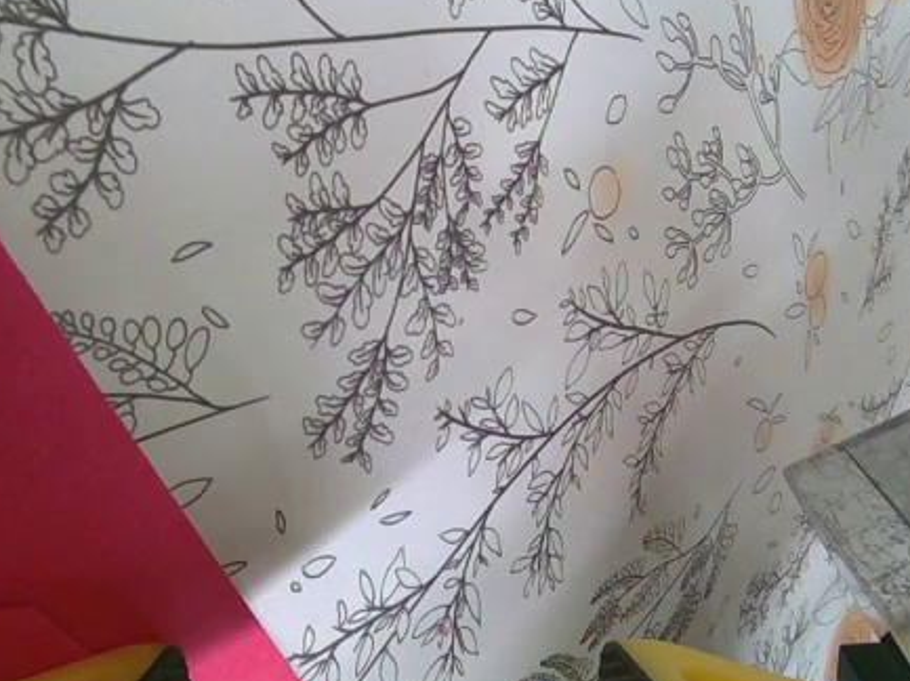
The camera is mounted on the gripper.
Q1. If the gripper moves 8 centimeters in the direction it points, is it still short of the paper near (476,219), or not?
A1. nope

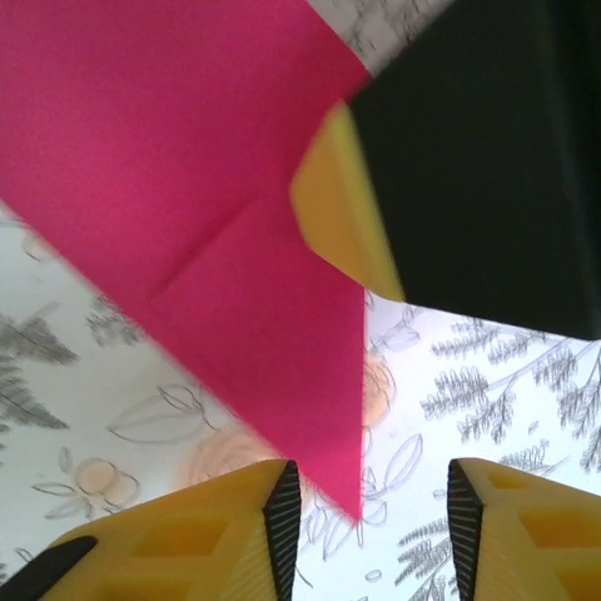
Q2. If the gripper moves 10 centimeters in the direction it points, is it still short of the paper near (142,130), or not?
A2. nope

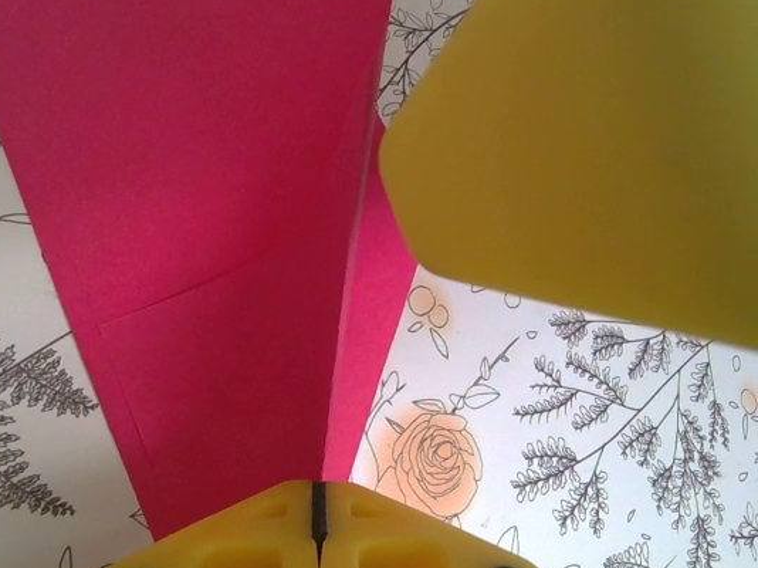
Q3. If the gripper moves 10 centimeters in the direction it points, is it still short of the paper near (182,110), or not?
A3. nope

